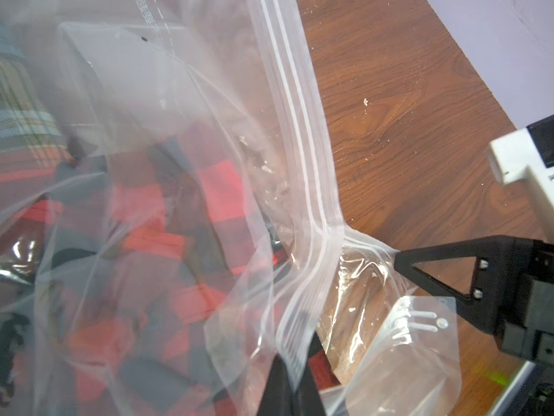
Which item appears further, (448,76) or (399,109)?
(448,76)

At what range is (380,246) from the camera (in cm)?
24.6

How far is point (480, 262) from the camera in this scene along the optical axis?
0.537ft

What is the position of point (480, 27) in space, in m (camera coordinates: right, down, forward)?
(0.320, -0.266, 0.365)

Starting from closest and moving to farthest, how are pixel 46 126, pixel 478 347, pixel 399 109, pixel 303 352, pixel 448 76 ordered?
pixel 303 352
pixel 46 126
pixel 478 347
pixel 399 109
pixel 448 76

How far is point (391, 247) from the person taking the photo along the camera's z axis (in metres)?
0.252

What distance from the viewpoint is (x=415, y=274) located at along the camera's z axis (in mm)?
205

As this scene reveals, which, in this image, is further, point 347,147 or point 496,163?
point 347,147

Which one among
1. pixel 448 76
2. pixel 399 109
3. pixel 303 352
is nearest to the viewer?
pixel 303 352

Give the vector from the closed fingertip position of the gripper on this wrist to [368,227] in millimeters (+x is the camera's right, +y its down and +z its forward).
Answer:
(98, -33, 159)

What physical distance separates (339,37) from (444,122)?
0.184 metres

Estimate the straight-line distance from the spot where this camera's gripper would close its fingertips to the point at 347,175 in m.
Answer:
0.207

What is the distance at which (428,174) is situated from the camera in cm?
29.3

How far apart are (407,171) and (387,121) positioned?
0.067 meters

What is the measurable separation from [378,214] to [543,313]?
149 mm

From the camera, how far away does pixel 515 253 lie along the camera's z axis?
0.485ft

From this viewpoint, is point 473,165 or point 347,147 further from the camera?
point 473,165

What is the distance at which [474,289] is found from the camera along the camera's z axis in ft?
0.539

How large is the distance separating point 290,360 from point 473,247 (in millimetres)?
169

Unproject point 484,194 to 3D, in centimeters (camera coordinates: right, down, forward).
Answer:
(28.3, -1.7, 30.6)

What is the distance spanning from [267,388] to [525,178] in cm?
18.9

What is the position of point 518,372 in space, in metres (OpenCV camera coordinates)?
(0.274, 0.174, 0.243)

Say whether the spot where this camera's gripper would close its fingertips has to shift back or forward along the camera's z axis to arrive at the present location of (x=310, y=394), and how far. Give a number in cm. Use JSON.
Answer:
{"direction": "back", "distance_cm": 2.7}

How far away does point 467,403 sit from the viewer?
0.223m

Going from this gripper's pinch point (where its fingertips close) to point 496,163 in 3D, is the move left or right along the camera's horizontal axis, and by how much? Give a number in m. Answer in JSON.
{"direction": "right", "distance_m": 0.140}

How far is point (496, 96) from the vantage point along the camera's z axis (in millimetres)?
378

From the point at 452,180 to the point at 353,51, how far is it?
0.209 m
